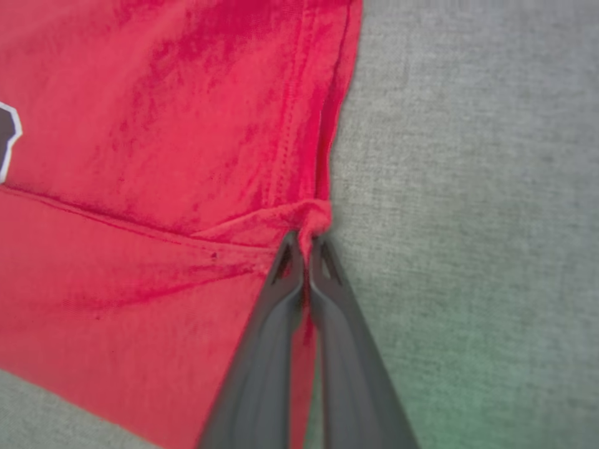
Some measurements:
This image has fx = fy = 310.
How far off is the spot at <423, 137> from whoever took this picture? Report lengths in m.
0.098

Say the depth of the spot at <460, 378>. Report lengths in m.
0.088

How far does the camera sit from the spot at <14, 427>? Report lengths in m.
0.120

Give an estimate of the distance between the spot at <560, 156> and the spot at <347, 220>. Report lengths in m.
0.068

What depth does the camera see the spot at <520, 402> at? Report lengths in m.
0.084

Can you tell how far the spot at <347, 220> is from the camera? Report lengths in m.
0.098

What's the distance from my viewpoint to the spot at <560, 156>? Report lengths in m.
0.090

